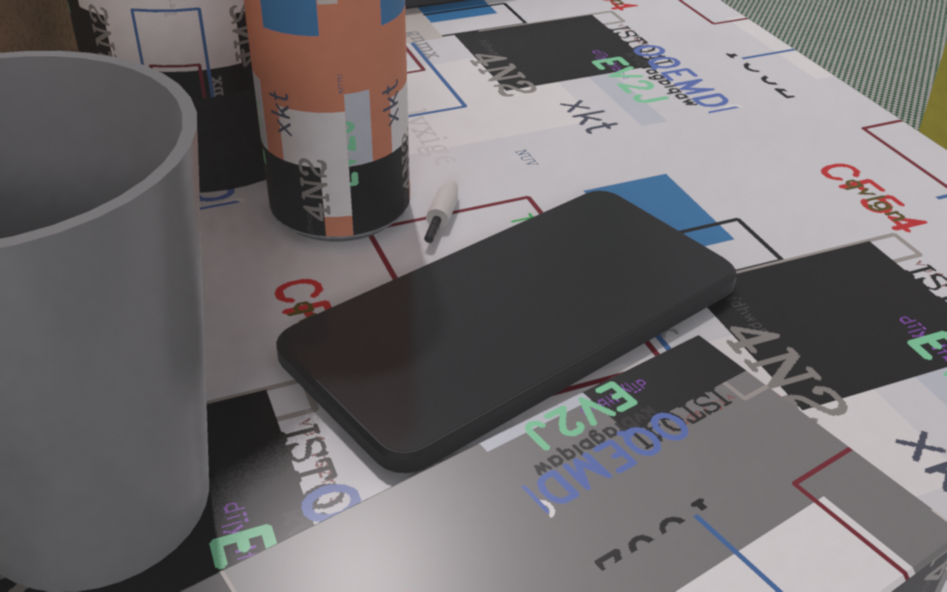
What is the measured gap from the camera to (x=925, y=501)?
28.3 cm

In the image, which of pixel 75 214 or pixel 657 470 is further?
pixel 75 214

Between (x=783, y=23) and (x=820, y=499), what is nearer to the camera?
(x=820, y=499)

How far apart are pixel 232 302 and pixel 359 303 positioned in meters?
0.046

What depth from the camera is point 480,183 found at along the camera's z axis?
1.350ft

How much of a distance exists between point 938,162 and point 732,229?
109 mm

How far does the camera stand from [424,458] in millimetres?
286

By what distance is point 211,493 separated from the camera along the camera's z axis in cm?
28.2

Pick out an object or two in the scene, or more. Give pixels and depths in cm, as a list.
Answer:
- plug [441, 209]: 38.1 cm

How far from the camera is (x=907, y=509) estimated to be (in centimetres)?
18.5

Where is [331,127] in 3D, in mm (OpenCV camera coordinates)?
(-47, -56, 345)

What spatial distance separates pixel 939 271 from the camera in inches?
14.52

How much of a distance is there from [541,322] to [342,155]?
0.294 feet

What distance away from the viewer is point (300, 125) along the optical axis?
1.135 feet

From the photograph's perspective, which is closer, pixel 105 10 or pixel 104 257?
pixel 104 257

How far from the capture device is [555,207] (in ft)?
1.257

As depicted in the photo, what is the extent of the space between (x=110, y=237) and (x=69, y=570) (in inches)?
3.89

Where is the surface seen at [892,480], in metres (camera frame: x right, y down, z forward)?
(0.077, 0.034, 0.190)
